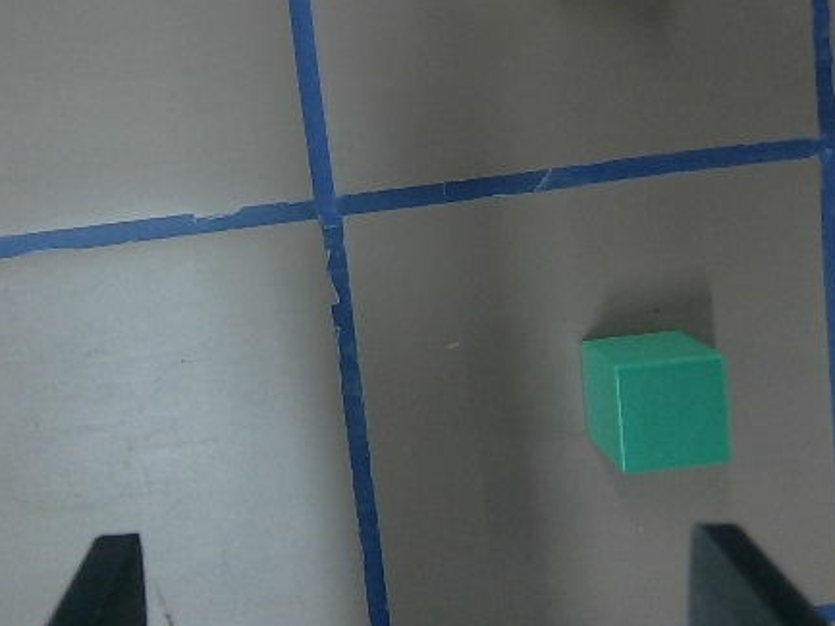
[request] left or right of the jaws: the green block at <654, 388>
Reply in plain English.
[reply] For the green block at <654, 388>, it's right.
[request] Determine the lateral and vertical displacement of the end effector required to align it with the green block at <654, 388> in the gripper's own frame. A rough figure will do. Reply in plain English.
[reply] Move the gripper 123 mm to the right and 38 mm down.
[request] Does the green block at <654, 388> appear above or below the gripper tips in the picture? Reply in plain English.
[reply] In the picture, the green block at <654, 388> is above the gripper tips.
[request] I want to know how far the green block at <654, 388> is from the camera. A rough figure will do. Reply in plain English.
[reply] Roughly 391 mm.
